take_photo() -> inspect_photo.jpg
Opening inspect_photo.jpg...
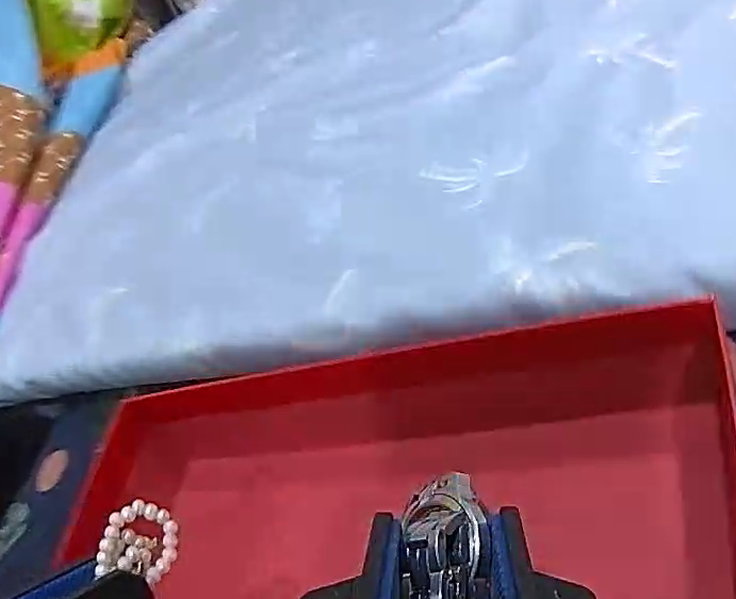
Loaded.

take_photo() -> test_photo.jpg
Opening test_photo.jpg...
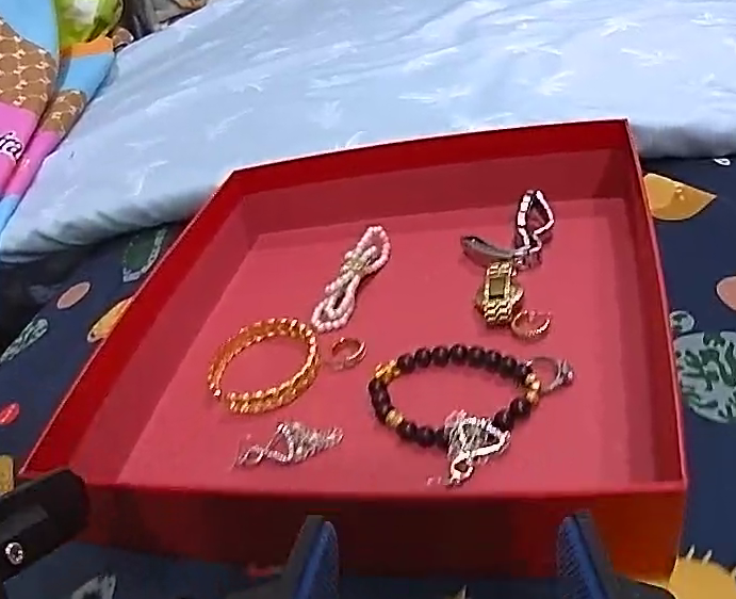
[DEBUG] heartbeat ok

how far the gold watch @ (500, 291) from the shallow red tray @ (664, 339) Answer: Best guess: 10.3 centimeters.
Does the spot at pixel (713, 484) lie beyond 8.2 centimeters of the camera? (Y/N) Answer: Y
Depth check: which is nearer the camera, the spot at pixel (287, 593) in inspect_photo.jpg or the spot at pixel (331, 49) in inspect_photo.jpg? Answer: The spot at pixel (287, 593) in inspect_photo.jpg, by the look of it.
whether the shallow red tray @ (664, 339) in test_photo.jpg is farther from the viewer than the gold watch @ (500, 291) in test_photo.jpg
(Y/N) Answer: N
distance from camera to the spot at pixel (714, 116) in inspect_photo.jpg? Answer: Close to 24.2 centimeters.
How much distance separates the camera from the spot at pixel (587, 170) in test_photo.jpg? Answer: Maybe 35.1 centimeters.
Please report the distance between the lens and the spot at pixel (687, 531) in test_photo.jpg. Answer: The camera is 18.9 centimeters from the spot at pixel (687, 531) in test_photo.jpg.
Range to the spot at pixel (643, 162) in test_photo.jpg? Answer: Its depth is about 37.0 centimeters.
